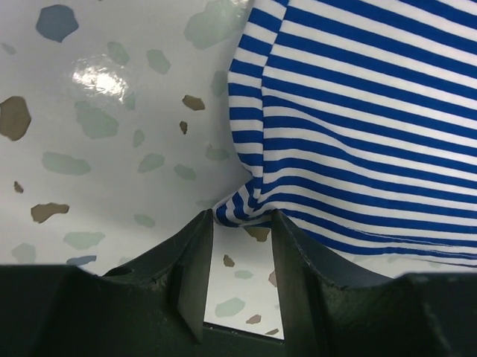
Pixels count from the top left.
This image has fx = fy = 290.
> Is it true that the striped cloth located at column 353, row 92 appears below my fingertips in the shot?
no
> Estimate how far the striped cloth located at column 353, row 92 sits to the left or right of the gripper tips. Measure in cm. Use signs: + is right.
5.3
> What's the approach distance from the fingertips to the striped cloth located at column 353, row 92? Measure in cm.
4.0
